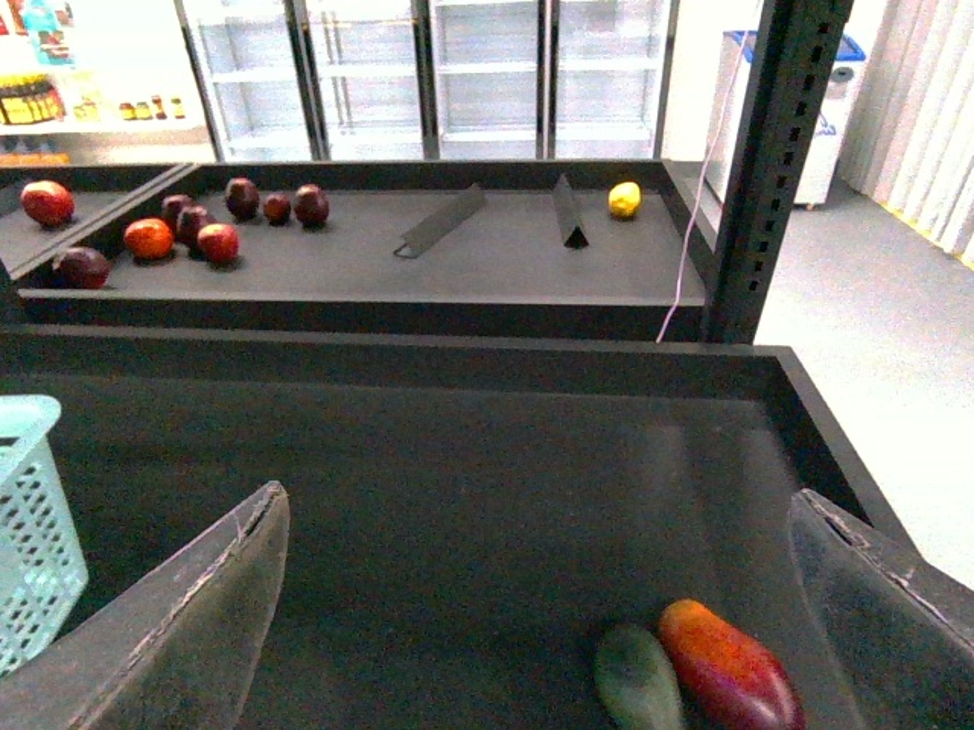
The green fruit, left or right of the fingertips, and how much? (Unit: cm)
9.8 centimetres right.
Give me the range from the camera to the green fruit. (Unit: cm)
44.0 centimetres.
